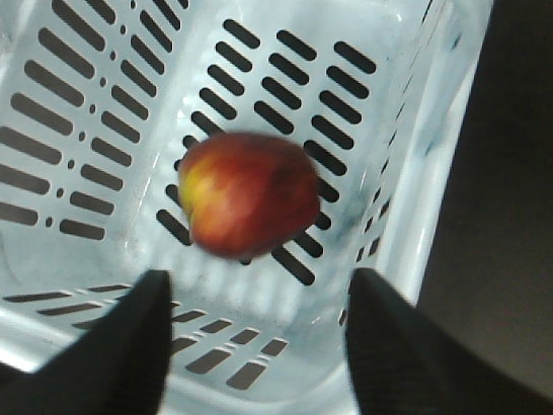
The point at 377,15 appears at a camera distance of 333 mm.
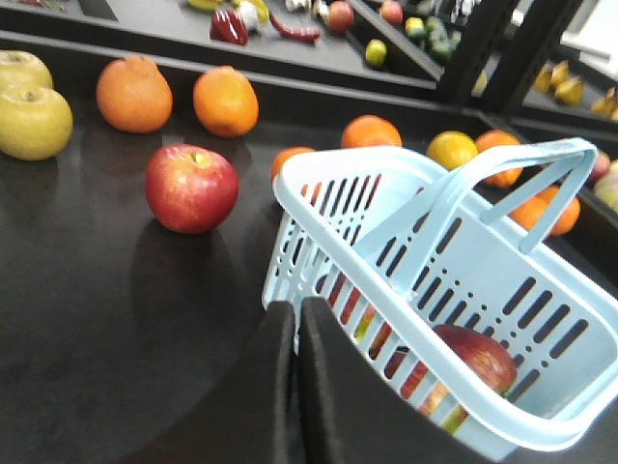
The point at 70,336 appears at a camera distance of 368 mm.
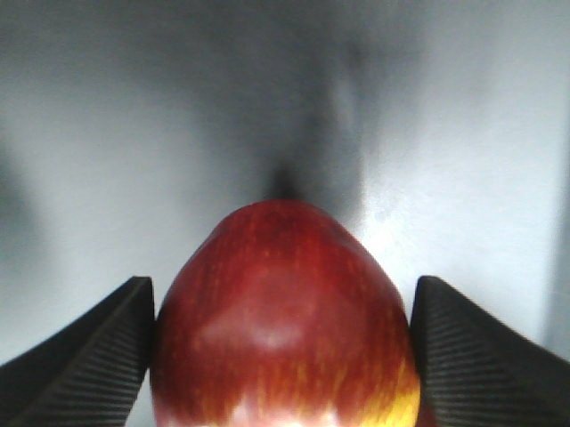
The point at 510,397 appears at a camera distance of 74 mm.
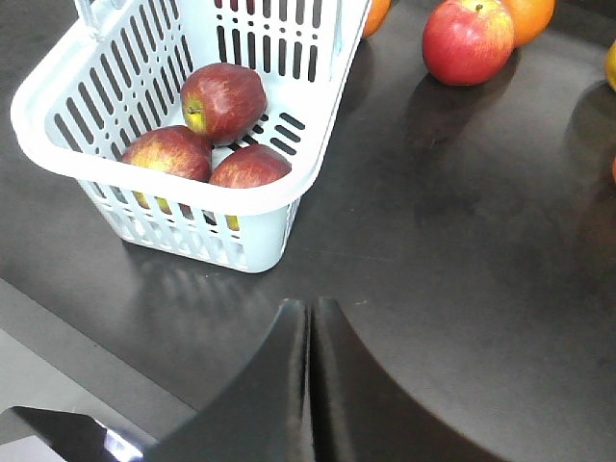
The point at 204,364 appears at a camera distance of 362 mm.
